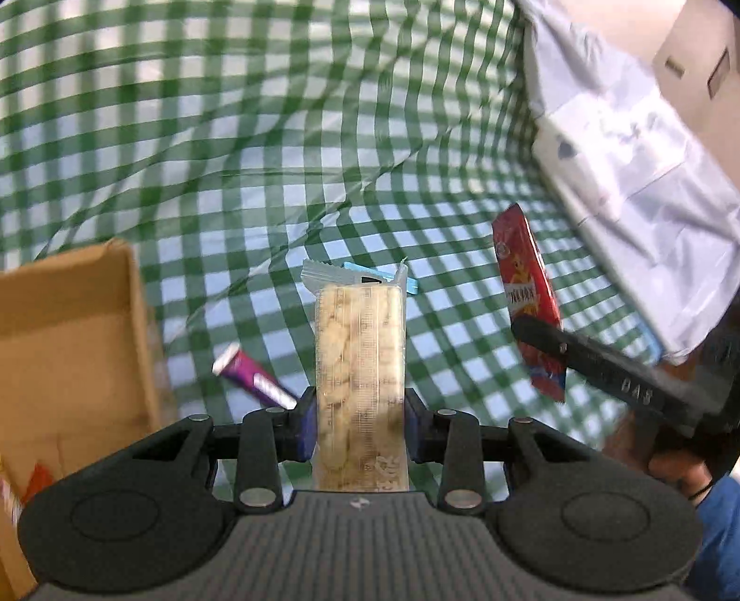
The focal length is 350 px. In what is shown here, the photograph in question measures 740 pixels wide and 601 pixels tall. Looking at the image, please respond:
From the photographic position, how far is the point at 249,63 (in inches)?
14.78

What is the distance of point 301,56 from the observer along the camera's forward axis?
0.39m

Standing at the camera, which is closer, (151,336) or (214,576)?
(214,576)

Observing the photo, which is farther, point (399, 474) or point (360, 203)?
point (360, 203)

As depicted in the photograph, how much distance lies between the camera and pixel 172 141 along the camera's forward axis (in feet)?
1.17

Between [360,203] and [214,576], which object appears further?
[360,203]

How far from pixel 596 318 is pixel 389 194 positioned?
466 millimetres

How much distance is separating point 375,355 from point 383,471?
1.86 inches

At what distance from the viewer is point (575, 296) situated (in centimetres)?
60.3

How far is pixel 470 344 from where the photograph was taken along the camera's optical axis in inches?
18.34

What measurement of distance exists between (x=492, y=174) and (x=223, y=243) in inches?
23.16

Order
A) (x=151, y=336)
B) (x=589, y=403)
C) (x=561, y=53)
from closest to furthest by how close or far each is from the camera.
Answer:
(x=151, y=336) → (x=589, y=403) → (x=561, y=53)

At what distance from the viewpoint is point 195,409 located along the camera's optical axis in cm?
31.9

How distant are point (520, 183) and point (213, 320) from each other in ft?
2.42

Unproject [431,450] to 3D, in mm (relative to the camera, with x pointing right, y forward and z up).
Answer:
(18, 94, -43)

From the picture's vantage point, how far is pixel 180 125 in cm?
36.7

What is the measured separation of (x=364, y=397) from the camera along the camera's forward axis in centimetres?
13.4

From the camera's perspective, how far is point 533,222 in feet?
2.27

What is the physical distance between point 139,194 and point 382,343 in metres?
0.37

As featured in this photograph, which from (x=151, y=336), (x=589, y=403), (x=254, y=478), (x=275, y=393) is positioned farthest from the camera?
(x=589, y=403)

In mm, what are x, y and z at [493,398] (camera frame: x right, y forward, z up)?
(162, 426, -128)

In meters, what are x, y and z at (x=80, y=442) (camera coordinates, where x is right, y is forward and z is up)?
(-0.280, 0.230, -0.135)

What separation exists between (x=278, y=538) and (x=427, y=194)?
0.63m
